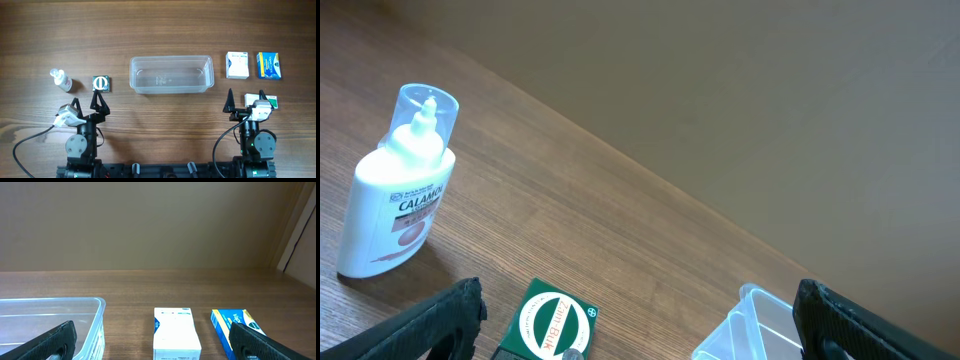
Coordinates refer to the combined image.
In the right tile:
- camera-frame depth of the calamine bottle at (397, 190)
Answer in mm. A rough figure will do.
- 186 millimetres
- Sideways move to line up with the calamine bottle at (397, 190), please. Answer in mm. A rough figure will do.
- Left by 140 millimetres
